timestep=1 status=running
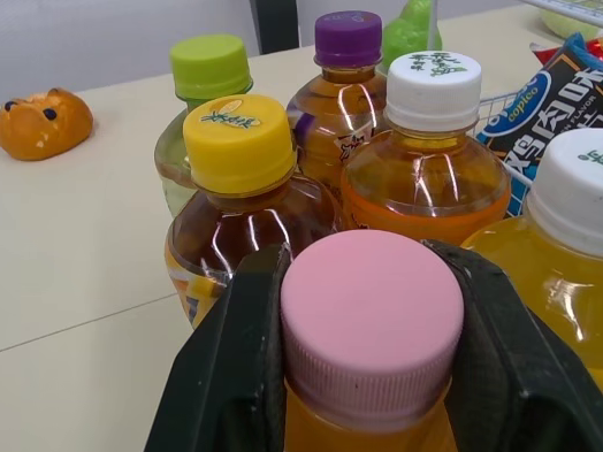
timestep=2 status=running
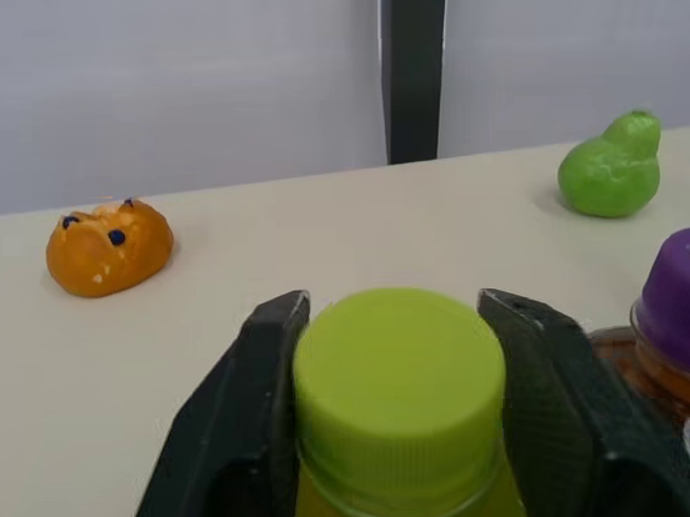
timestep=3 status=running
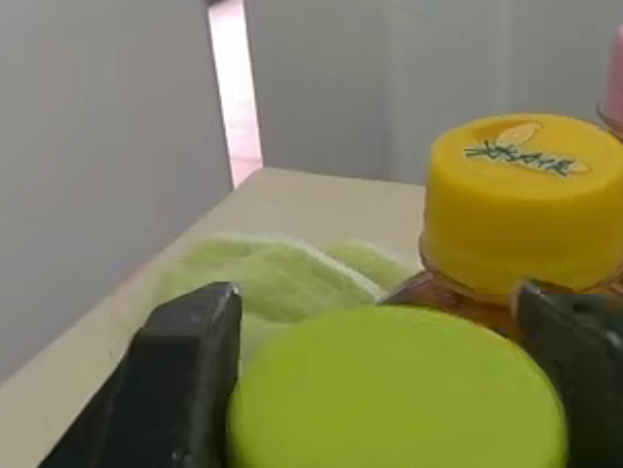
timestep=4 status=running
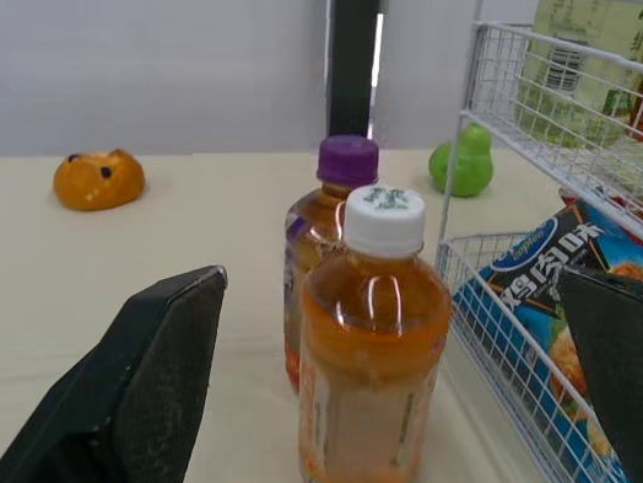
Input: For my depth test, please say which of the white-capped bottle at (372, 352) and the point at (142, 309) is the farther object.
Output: The white-capped bottle at (372, 352)
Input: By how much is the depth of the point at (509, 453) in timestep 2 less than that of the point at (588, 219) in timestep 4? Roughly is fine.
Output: 21 centimetres
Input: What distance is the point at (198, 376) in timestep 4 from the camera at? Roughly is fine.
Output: Approx. 9 centimetres
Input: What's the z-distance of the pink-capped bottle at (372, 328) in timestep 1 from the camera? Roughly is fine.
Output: Approx. 7 centimetres
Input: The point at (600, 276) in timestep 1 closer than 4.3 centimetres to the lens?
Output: No
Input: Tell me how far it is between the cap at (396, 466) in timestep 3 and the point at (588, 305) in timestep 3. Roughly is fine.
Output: Approx. 3 centimetres
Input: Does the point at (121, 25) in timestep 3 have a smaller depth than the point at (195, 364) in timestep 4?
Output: No
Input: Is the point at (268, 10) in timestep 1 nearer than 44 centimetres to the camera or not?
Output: No
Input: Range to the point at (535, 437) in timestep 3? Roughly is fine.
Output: Approx. 7 centimetres
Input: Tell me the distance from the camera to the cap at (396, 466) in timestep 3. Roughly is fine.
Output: Approx. 7 centimetres
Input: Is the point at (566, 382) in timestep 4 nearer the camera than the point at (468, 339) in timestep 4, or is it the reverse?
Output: The point at (566, 382) in timestep 4
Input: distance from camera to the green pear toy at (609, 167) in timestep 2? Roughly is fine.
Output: Approx. 38 centimetres
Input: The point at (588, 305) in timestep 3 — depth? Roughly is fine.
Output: Approx. 8 centimetres
